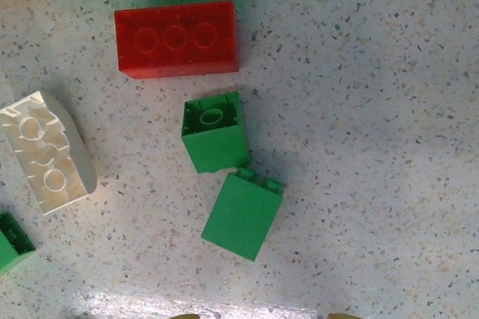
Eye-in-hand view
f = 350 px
### To drag the loose red brick at [177, 38] away from the cream brick at [46, 152], should I pull it leftward in the picture?
A. no
B. yes
A

### If a tool must reach the studs-up green brick at [213, 130] from the side not facing the cream brick at [46, 152], is that left or right, from the camera's view?
A. right
B. left
A

